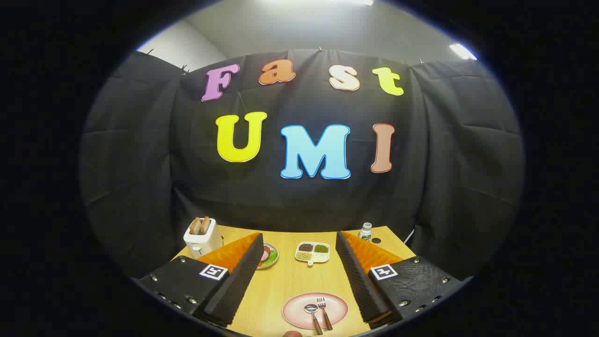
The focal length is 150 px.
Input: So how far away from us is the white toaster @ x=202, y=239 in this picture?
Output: Depth: 42.2 centimeters.
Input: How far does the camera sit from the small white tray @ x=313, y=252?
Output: That's 63.3 centimeters.
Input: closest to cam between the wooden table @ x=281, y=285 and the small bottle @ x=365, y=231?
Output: The wooden table, I think.
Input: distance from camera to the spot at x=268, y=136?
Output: I'd estimate 74.8 centimeters.
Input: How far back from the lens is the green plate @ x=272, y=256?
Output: The depth is 57.9 centimeters.
